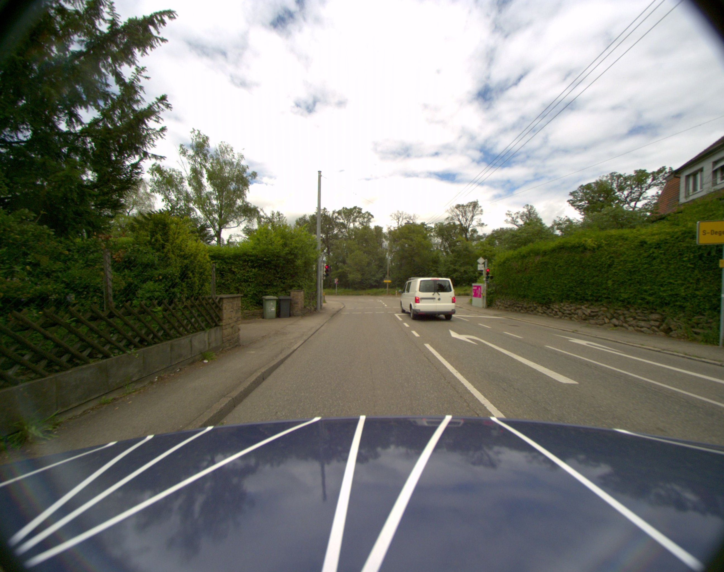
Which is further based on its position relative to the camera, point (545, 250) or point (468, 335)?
point (545, 250)

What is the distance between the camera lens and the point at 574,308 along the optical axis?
457 inches

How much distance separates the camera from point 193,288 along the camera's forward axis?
5619 mm

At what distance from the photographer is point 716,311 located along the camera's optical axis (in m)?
6.80

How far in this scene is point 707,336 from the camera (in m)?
6.80

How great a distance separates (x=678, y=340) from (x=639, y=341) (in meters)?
0.93

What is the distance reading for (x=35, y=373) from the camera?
249cm

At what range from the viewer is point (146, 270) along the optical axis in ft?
14.6

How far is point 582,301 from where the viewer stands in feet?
36.6

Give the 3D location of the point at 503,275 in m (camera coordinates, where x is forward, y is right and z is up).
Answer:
(16.89, 9.28, 0.89)

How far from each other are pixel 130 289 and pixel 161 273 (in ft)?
2.00

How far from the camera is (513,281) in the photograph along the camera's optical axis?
15629mm

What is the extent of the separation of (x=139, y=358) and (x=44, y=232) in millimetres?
2446

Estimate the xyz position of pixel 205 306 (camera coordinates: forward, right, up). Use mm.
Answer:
(5323, -3301, -375)

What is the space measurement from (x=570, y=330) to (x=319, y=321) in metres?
10.5

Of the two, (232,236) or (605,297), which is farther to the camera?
(232,236)

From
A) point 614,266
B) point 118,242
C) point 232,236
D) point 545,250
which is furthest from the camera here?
point 232,236

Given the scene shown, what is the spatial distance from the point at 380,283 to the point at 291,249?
40782mm

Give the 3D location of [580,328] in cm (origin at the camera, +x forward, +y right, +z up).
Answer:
(1033, 883, -162)

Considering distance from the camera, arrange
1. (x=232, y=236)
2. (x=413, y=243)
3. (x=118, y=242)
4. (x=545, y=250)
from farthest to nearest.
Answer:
(x=232, y=236) → (x=413, y=243) → (x=545, y=250) → (x=118, y=242)

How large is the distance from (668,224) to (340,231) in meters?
55.9

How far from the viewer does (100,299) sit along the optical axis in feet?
12.6

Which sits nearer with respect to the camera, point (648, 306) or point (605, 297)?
point (648, 306)
